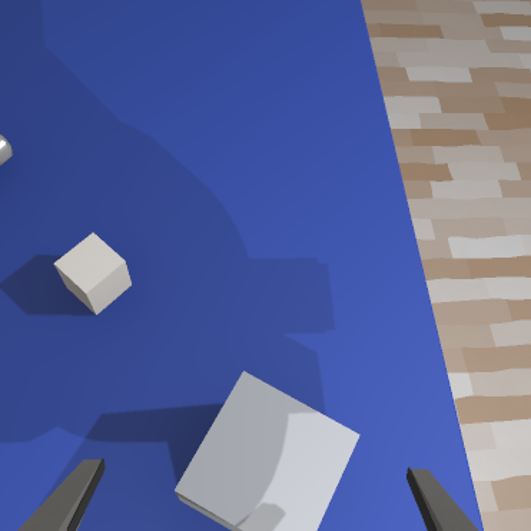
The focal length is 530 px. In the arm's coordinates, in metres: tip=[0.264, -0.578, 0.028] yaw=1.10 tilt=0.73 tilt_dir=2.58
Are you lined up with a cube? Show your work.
Cube: pixel (268, 468)
Spot straight below the gripper: (248, 478)
Gap right in the picture ≈ 0.008 m
Gap up in the picture ≈ 0.004 m
Picture right, in the arm's axes = (cos(yaw), sin(yaw)) = (cos(1.10), sin(1.10)) = (0.454, 0.891)
Picture up, in the arm's axes = (-sin(yaw), cos(yaw)) = (-0.891, 0.454)
Move = gap right · picture right + gap up · picture up = 0.008 · (0.454, 0.891) + 0.004 · (-0.891, 0.454) = (0.000, 0.009) m
Target = tip + move = (0.264, -0.578) + (0.000, 0.009) = (0.264, -0.569) m
Length of the move = √(0.000² + 0.009²) = 0.009 m
Lined up (within 0.02 m)? 0.009 < 0.02, so yes
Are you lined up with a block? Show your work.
Block: pixel (93, 272)
Spot straight below the gripper: (248, 478)
Gap right in the picture ≈ -0.079 m
Gap up in the picture ≈ 0.099 m
Picture right, in the arm's axes = (cos(yaw), sin(yaw)) = (cos(1.10), sin(1.10)) = (0.454, 0.891)
Picture up, in the arm's axes = (-sin(yaw), cos(yaw)) = (-0.891, 0.454)
Move = gap right · picture right + gap up · picture up = -0.079 · (0.454, 0.891) + 0.099 · (-0.891, 0.454) = (-0.124, -0.025) m
Target = tip + move = (0.264, -0.578) + (-0.124, -0.025) = (0.140, -0.603) m
Length of the move = √((-0.124)² + (-0.025)²) = 0.126 m
Lined up (within 0.02 m)? 0.126 ≥ 0.02, so no
